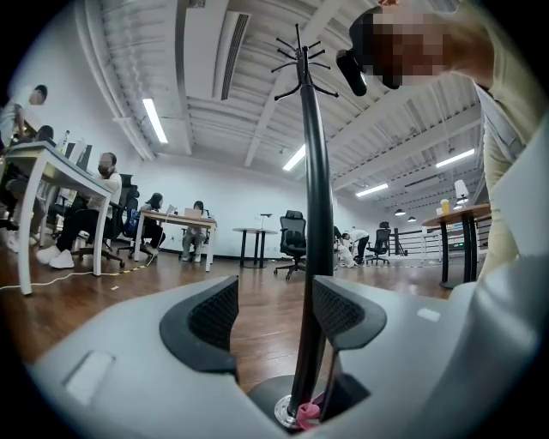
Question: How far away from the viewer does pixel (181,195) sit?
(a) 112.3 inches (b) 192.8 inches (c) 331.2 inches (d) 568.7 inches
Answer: a

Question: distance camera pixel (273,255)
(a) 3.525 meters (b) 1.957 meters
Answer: a

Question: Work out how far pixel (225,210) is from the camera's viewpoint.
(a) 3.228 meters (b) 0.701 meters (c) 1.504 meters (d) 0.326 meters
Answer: a

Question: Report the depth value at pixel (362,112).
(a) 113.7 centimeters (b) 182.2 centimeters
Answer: b

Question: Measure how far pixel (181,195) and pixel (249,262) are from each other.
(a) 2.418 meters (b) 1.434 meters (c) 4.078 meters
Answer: a

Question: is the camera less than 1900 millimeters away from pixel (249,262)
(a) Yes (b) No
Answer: b

